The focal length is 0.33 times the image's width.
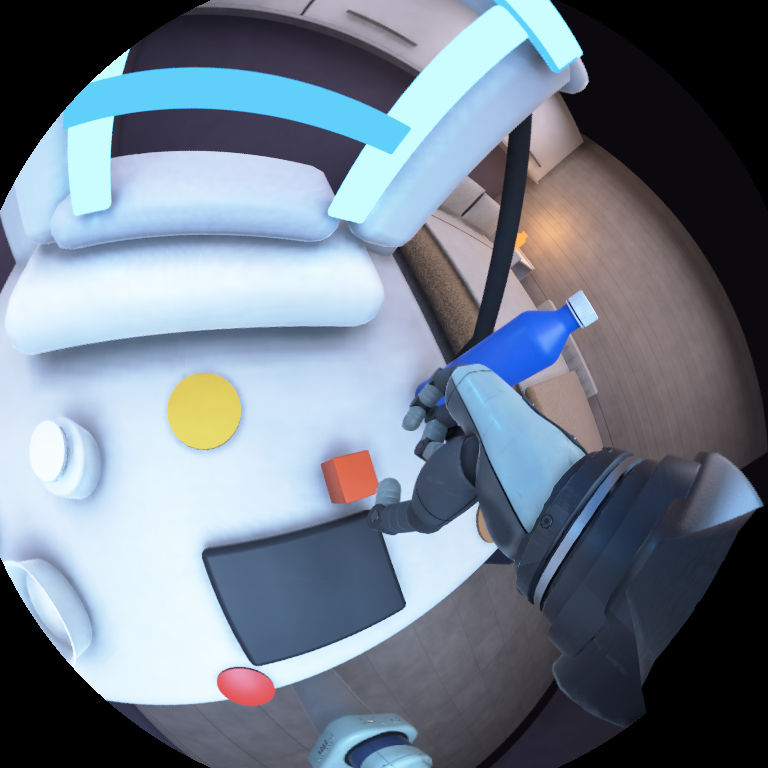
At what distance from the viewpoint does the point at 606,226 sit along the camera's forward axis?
154.6cm

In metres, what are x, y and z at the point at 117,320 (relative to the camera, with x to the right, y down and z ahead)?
(-0.228, -0.054, 0.125)

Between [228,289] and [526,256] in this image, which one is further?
[526,256]

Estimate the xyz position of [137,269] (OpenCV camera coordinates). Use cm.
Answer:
(-20.8, -9.6, 12.5)

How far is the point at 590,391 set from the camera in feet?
6.314

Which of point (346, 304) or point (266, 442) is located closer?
point (266, 442)

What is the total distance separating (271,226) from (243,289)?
65 mm

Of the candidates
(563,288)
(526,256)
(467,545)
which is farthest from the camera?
(526,256)

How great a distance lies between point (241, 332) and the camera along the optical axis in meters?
0.264

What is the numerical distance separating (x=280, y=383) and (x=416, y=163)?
0.278m

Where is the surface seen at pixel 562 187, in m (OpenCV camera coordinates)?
(2.064, -2.272, 1.780)

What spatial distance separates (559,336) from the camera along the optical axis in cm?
20.7

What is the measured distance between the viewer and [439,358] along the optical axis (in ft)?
1.441

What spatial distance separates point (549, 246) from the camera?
2152 millimetres

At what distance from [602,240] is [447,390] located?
10.131 feet

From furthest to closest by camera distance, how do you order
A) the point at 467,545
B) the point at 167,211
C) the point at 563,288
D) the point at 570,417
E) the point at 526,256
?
the point at 526,256 → the point at 563,288 → the point at 570,417 → the point at 467,545 → the point at 167,211

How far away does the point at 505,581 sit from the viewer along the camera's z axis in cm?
141.4

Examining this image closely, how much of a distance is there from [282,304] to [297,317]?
0.081ft

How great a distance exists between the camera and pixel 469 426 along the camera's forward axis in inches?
4.00

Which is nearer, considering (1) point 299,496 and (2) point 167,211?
(2) point 167,211

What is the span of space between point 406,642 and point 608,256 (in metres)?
3.594

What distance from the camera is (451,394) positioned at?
4.92 inches

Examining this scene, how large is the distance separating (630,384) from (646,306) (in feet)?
2.626
